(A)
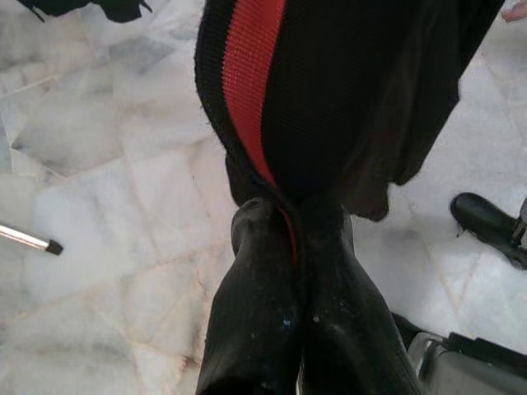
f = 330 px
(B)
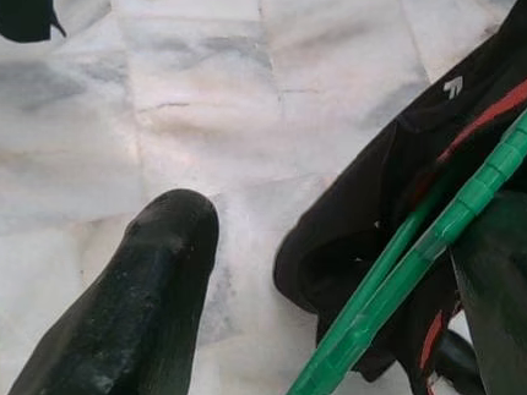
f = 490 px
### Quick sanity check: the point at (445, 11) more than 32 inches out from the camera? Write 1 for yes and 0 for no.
1

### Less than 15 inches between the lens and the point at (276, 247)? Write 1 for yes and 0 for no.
0

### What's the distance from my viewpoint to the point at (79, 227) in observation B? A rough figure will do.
approximately 32 inches

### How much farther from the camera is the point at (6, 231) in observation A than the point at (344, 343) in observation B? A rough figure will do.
24 inches

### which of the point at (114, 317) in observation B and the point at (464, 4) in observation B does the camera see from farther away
the point at (464, 4) in observation B

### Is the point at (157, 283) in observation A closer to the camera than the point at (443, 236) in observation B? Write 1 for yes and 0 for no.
0

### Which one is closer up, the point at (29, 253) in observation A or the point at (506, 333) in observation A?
the point at (506, 333) in observation A

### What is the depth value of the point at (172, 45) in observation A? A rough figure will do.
approximately 33 inches

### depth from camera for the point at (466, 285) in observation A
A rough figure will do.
approximately 24 inches

